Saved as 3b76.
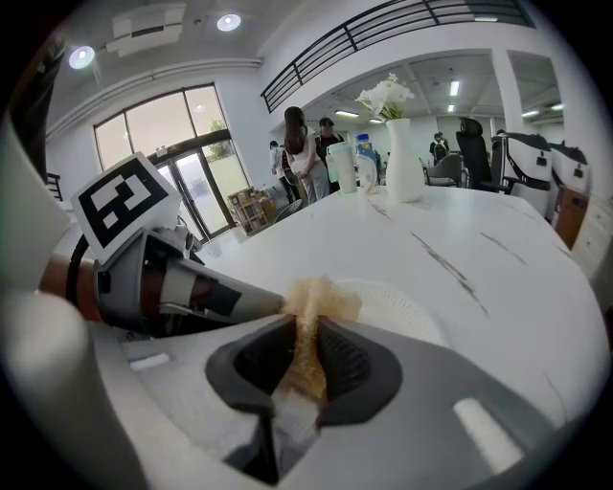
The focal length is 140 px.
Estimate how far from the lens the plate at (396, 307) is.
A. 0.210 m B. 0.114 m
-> B
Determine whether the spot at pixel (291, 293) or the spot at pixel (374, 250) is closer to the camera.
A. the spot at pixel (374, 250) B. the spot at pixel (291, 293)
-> B
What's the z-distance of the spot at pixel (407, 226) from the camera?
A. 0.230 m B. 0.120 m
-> A
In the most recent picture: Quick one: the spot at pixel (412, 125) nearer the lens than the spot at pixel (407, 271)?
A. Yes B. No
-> B
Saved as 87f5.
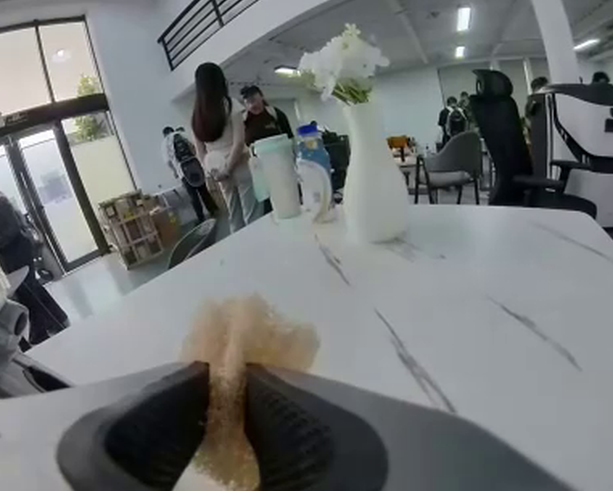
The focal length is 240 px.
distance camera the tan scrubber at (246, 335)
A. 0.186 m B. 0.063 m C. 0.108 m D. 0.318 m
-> C
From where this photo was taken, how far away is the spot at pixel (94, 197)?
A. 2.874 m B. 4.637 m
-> A
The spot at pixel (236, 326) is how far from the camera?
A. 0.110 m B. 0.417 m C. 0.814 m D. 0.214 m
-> A
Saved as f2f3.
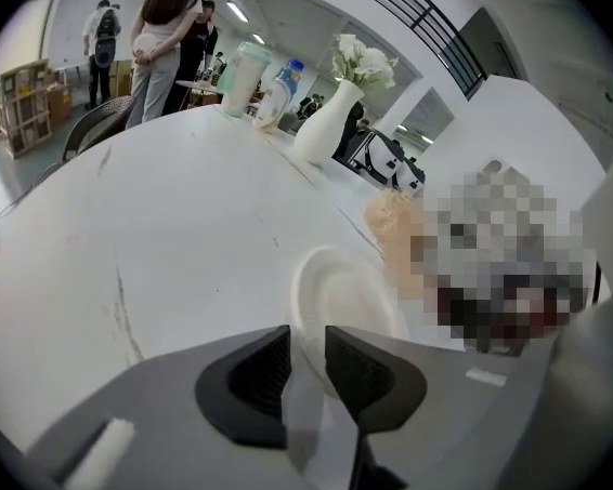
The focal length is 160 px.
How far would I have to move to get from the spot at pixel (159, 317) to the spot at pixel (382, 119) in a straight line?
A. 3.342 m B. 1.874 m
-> A
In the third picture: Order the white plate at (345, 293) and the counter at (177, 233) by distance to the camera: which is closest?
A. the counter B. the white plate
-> A
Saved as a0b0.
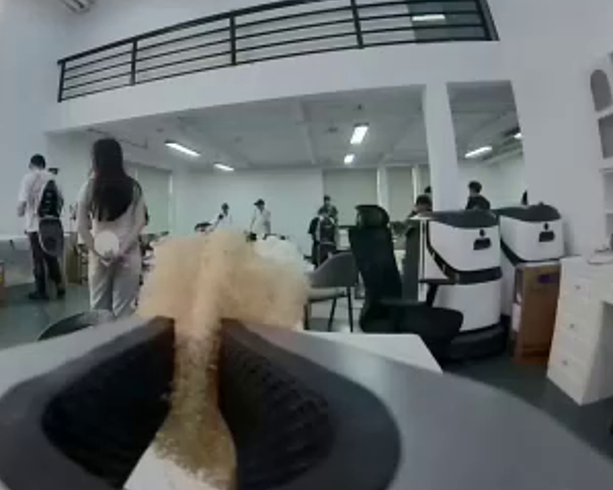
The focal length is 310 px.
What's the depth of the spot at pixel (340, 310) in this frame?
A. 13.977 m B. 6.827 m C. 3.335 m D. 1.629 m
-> C
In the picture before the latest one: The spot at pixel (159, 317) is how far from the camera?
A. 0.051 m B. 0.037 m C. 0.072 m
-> C
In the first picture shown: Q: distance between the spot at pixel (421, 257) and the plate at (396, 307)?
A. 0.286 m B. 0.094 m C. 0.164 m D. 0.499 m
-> B
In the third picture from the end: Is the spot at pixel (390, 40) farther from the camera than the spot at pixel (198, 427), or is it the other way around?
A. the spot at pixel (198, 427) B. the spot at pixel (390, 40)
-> B
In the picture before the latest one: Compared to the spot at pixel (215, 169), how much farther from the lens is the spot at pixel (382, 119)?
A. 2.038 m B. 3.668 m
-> A
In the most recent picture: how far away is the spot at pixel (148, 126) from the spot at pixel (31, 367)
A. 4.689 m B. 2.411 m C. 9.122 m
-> A
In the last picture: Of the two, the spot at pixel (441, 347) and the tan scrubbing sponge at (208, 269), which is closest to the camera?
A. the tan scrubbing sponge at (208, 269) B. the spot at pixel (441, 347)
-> A
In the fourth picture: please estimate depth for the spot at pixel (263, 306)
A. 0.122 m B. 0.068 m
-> A
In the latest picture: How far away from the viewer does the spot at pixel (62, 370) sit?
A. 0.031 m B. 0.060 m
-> B
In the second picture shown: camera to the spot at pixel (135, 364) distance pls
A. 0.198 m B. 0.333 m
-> A
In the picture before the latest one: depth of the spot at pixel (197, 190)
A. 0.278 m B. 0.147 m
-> B
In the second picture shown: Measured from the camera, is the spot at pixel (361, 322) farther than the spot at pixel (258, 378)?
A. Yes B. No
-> A
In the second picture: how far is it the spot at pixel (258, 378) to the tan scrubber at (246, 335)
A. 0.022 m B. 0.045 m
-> A
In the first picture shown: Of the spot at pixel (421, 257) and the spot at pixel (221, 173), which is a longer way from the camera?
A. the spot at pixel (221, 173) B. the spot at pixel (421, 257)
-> A
